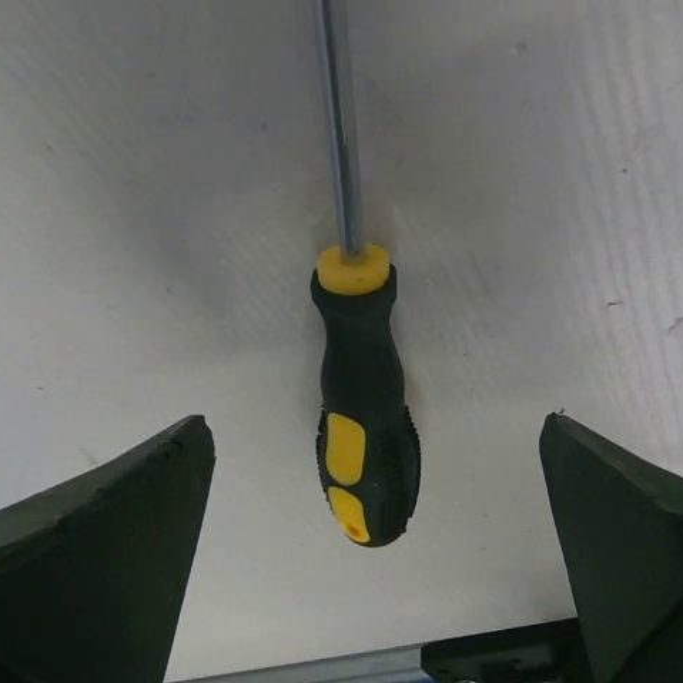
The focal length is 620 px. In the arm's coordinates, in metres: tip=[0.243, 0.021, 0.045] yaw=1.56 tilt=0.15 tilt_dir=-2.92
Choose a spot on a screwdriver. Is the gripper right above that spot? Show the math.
Screwdriver: at (368, 449)
Where the gripper would land: (380, 397)
Offset right in the image ≈ -0.003 m
Offset up in the image ≈ -0.016 m
Image right, in the arm's axes = (cos(yaw), sin(yaw)) = (cos(1.56), sin(1.56)) = (0.011, 1.000)
Image up, in the arm's axes = (-sin(yaw), cos(yaw)) = (-1.000, 0.011)
Move = offset right * image right + offset up * image up = -0.003 * (0.011, 1.000) + (-0.016) * (-1.000, 0.011) = (0.016, -0.003) m
Goal = tip + move = (0.243, 0.021) + (0.016, -0.003) = (0.259, 0.018) m
Distance to move = sqrt(0.016^2 + (-0.003)^2) = 0.016 m
Lined up (within 0.02 m)? 0.016 < 0.02, so yes
